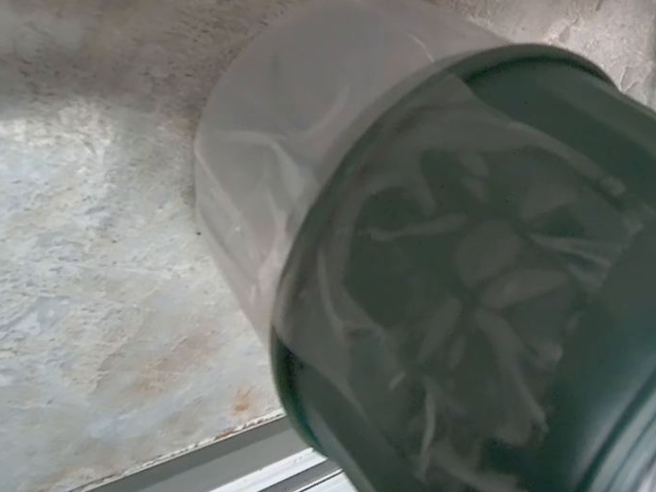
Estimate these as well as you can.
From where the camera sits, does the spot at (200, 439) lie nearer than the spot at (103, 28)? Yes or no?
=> No.
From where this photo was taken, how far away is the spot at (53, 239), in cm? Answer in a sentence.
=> The spot at (53, 239) has a depth from the camera of 14.9 cm.
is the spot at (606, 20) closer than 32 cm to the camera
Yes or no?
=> Yes.
